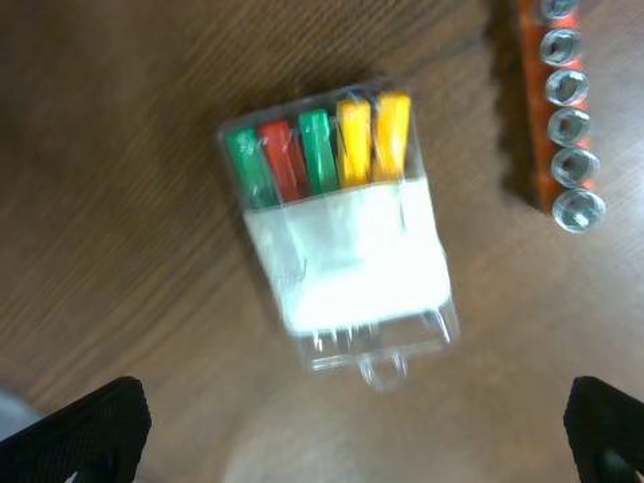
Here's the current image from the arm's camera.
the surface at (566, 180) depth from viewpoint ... 0.148 m
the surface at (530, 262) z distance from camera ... 0.182 m
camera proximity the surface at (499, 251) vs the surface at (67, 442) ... the surface at (67, 442)
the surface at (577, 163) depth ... 0.147 m
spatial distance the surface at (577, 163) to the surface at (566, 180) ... 0.007 m
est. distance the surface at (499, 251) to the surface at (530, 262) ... 0.014 m
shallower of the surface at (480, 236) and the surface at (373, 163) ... the surface at (373, 163)
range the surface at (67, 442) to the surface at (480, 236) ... 0.157 m
